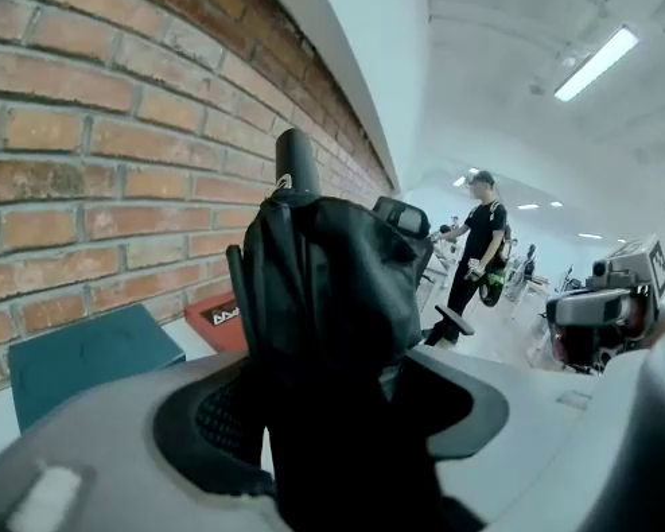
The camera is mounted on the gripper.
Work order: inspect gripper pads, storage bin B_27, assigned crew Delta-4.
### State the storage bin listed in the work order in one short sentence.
The storage bin is B_27.

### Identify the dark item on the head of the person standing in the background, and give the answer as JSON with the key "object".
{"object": "cap"}

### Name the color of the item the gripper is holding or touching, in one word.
Black

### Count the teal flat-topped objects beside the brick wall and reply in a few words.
Just one

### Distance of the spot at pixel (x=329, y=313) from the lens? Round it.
I'd say 0.08 metres.

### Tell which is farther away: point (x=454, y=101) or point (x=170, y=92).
Point (x=454, y=101) is deeper.

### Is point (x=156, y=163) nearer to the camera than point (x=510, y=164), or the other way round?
Point (x=156, y=163) is nearer the lens.

